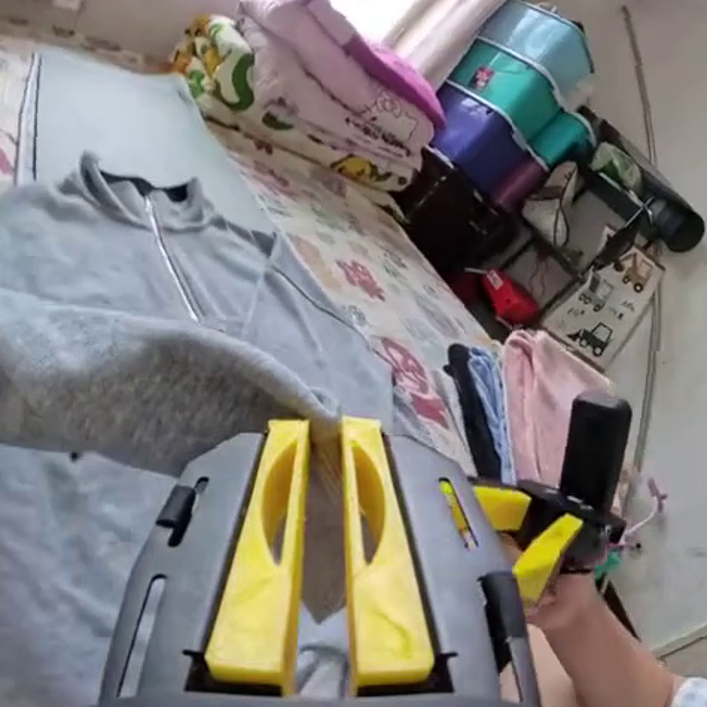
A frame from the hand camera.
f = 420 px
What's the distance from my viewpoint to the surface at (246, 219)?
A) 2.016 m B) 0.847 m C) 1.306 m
B) 0.847 m

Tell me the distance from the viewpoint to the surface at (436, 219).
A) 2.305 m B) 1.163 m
A) 2.305 m

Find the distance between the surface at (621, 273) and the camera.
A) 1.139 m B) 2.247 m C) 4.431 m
B) 2.247 m

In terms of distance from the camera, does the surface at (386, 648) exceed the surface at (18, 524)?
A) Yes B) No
B) No

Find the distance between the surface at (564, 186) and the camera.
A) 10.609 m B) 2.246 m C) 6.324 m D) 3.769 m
B) 2.246 m

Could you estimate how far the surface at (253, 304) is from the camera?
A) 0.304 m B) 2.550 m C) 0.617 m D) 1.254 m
C) 0.617 m

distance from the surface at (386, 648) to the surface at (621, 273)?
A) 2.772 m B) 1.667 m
A) 2.772 m

